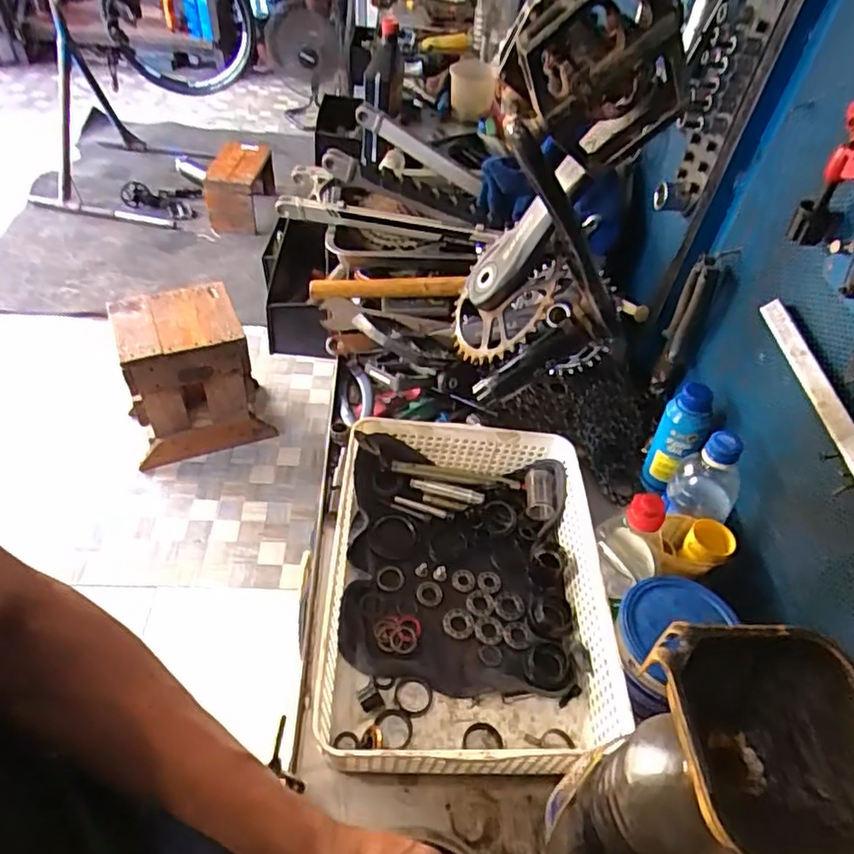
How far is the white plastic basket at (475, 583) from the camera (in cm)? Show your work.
Opposite edges: (472, 426), (472, 775)
Real size ~ 33.4 cm
Apparent size = 775 - 426 = 349 px
Focal length ~ 610 px
Distance from the camera = focal length * real size / apparent size = 610 * 33.4 / 349 = 58.4 cm
